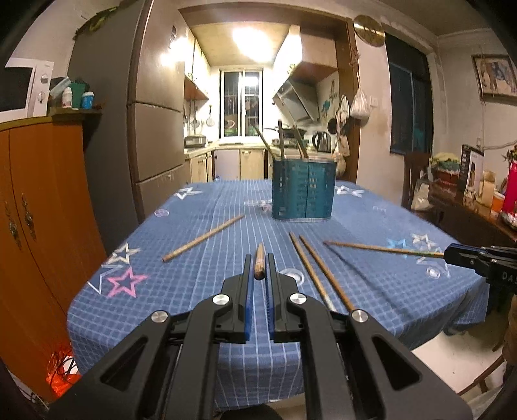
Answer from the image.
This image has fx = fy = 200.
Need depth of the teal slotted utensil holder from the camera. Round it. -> about 43 cm
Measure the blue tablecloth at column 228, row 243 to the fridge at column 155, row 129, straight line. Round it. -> about 78 cm
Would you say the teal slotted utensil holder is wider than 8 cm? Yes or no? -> yes
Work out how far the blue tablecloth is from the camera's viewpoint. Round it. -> about 36 cm
